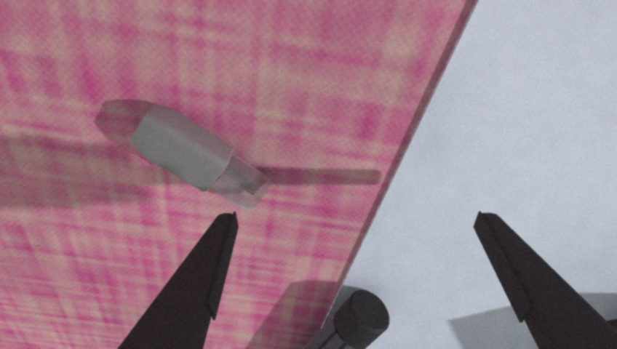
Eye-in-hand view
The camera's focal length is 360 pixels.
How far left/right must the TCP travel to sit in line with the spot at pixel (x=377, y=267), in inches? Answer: 0.5 inches to the right or so.
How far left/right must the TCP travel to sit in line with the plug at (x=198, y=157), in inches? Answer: 1.7 inches to the left or so.
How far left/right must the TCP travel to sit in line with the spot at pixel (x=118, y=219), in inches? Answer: 3.3 inches to the left or so.
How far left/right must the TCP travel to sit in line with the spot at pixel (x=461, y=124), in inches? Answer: 1.2 inches to the right or so.
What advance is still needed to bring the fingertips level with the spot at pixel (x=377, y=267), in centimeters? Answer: Estimated 1.7 centimeters.
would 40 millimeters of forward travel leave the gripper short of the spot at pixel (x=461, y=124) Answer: no
